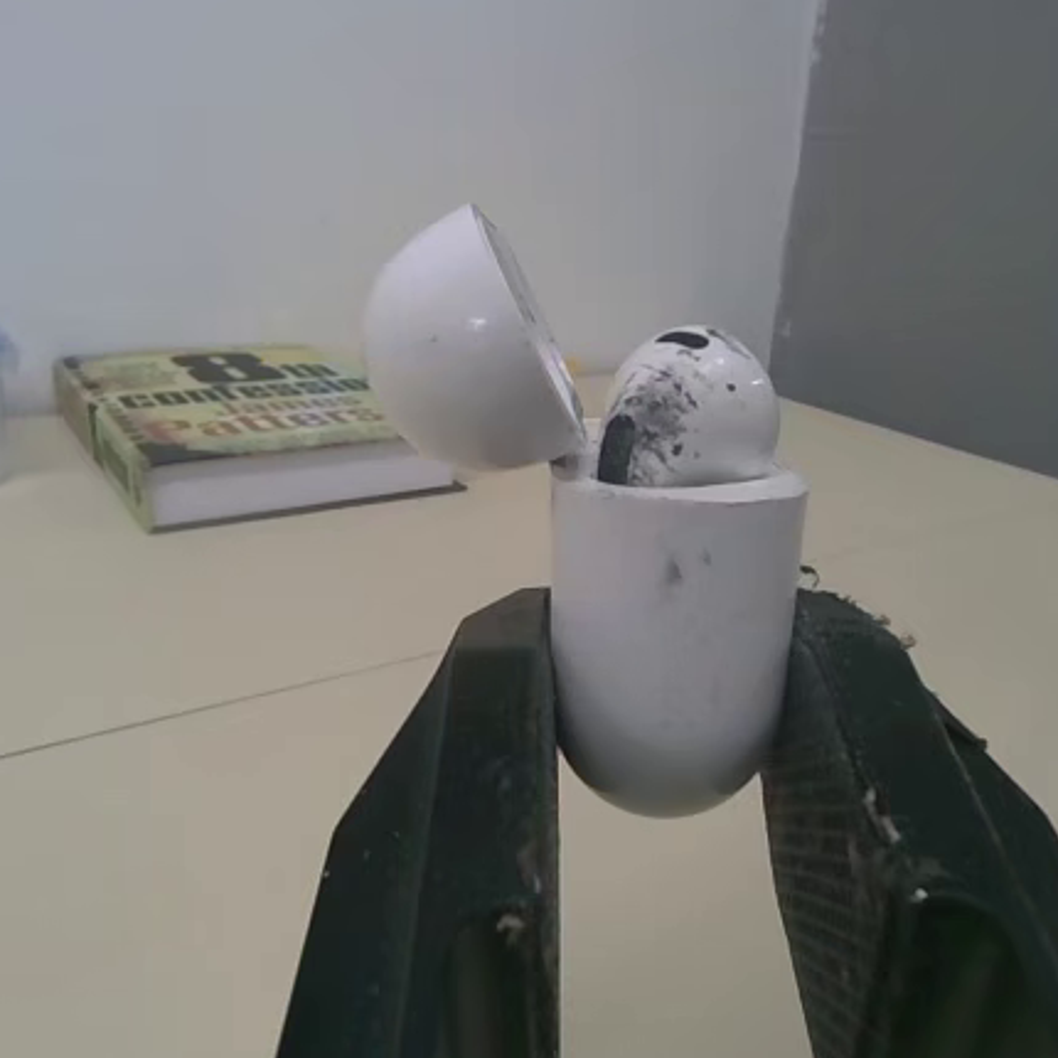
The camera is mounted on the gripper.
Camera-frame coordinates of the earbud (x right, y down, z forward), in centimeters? (0.9, -1.0, 7.4)
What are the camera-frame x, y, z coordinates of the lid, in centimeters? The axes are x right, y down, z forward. (-0.8, -1.2, 7.0)
